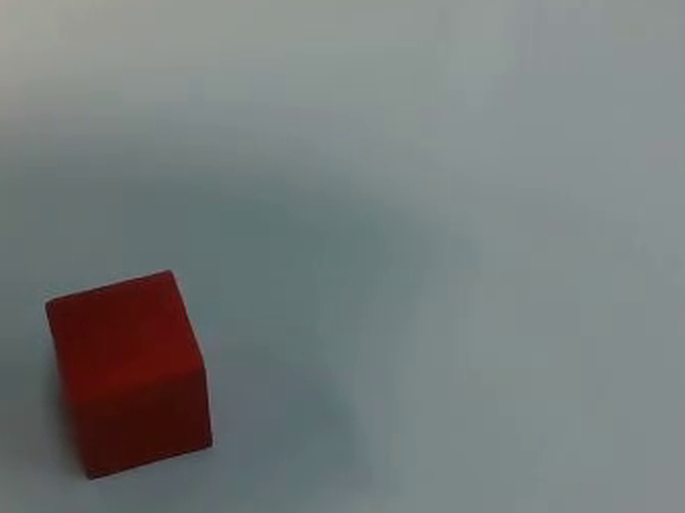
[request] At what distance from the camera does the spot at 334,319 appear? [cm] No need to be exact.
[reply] Its depth is about 52cm.
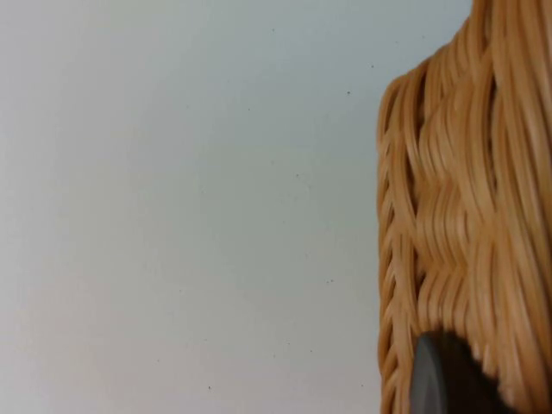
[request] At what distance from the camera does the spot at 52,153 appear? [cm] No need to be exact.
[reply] Its depth is about 27cm.
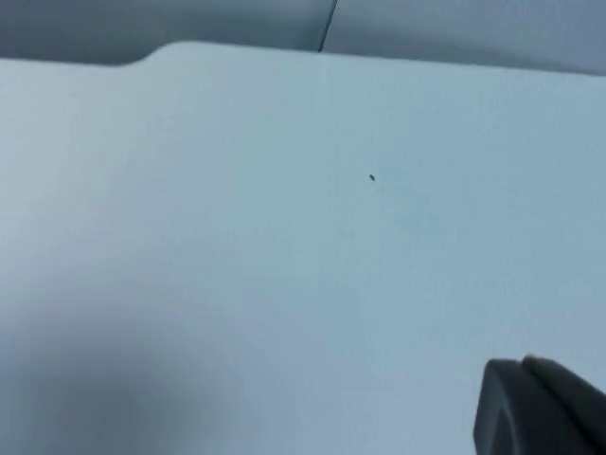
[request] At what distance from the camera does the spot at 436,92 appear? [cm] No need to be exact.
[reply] Its depth is about 54cm.
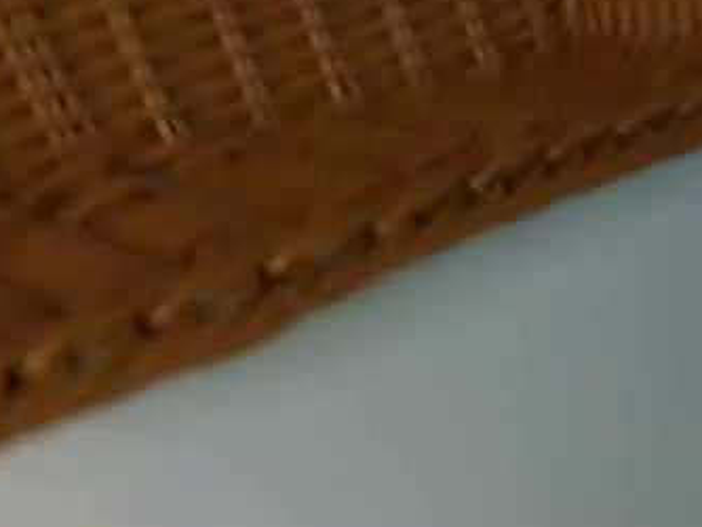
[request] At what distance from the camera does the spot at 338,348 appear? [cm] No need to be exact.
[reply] Its depth is about 32cm.
